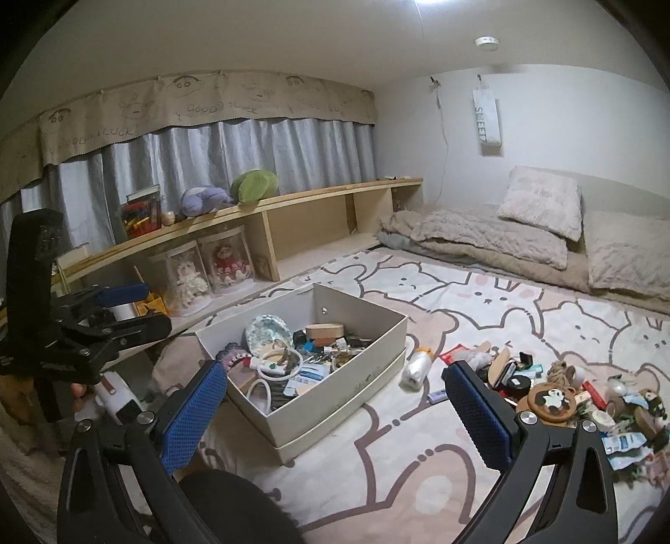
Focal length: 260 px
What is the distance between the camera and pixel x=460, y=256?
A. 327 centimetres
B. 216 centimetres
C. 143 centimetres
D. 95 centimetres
D. 95 centimetres
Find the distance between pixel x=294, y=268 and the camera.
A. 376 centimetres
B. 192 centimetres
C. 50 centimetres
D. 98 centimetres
D. 98 centimetres
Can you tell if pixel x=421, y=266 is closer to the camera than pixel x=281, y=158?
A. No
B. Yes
B. Yes
